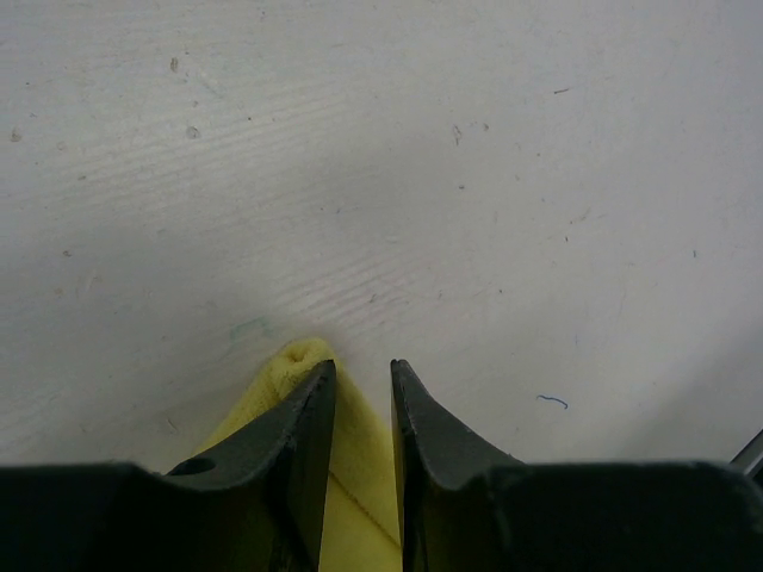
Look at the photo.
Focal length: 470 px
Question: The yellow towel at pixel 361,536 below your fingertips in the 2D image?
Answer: yes

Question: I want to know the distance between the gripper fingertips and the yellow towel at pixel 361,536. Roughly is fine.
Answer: ~7 cm

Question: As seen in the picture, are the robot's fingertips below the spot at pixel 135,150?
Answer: yes

